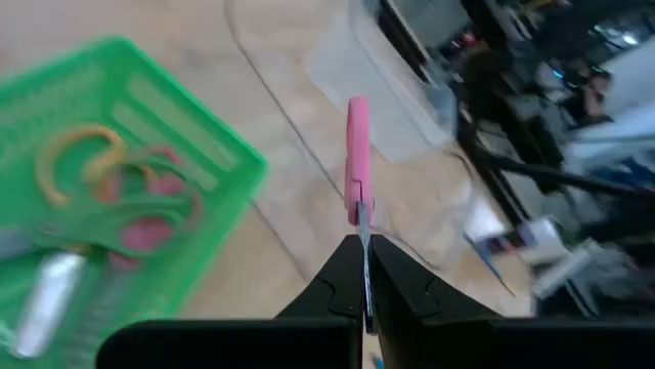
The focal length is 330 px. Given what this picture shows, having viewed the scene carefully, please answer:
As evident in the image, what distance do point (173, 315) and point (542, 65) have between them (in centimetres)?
64.7

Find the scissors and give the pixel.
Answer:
[358,154]

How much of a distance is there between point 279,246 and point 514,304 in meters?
0.428

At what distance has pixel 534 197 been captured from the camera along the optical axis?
0.786 metres

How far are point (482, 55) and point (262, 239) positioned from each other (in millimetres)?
547

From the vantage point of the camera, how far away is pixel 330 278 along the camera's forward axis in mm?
74

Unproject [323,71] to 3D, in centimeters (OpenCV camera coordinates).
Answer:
(-0.7, -13.4, 38.0)

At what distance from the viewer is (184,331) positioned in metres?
0.035

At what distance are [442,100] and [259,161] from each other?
14.14 inches

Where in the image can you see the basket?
(220, 144)

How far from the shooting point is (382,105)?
0.375 metres

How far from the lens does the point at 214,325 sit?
3.6 centimetres

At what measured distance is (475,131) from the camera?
0.688m

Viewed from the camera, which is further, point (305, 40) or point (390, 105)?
point (305, 40)

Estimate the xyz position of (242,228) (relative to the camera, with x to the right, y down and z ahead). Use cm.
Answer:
(-6.6, 3.0, 24.9)

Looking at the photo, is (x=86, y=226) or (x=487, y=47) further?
(x=487, y=47)

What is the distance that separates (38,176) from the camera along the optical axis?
17.0 cm

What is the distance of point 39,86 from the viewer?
0.196 m

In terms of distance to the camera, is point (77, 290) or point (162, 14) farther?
point (162, 14)
